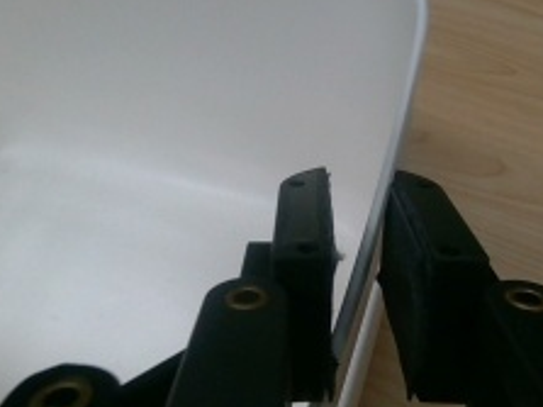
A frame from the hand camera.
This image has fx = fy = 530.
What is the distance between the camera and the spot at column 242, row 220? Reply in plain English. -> 25.3 cm from the camera.
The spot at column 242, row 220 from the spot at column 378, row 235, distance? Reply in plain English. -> approx 16.1 cm
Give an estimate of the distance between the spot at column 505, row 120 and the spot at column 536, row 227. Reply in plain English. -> 6.3 cm or so.
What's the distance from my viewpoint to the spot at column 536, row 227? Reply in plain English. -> The camera is 23.8 cm from the spot at column 536, row 227.
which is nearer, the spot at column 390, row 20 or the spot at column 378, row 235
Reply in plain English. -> Closer: the spot at column 378, row 235
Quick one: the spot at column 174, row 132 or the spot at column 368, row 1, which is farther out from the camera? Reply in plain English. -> Looks like the spot at column 174, row 132.
